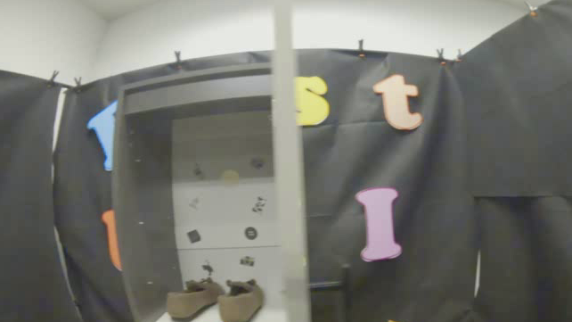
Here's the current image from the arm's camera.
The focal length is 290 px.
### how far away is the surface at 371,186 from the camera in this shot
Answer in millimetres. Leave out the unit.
1058

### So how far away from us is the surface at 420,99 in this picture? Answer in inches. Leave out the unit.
43.4

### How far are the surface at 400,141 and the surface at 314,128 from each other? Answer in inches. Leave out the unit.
13.7

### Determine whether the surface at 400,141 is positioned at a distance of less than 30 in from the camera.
no

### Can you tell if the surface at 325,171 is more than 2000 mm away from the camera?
no

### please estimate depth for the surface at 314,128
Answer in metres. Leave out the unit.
1.113

